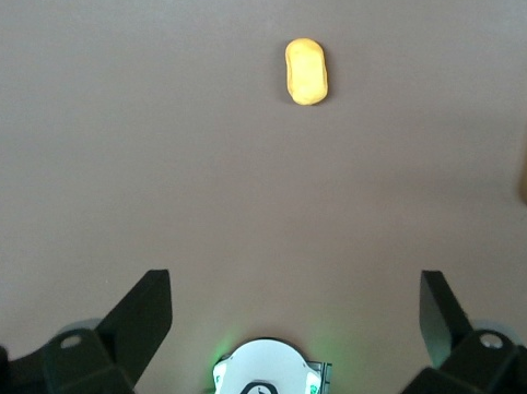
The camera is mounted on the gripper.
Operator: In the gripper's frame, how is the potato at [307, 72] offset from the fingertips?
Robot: Left 1.1 centimetres, up 11.6 centimetres and forward 43.1 centimetres.
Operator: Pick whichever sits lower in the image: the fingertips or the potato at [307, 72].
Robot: The fingertips.
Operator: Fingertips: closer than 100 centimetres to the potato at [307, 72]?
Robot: Yes.
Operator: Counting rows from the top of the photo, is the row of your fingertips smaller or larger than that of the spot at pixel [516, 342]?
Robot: Smaller.
